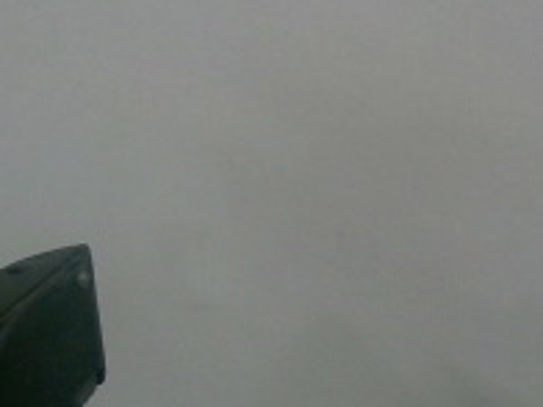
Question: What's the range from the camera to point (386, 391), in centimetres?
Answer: Approximately 13.6 cm.

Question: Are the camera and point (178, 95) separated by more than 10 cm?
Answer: Yes.

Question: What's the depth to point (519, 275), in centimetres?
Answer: Approximately 14.8 cm.

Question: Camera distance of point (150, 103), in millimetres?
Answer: Approximately 186 mm.

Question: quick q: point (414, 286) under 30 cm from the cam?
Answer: Yes.

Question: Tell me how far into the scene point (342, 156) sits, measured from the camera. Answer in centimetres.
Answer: Approximately 17.1 cm.

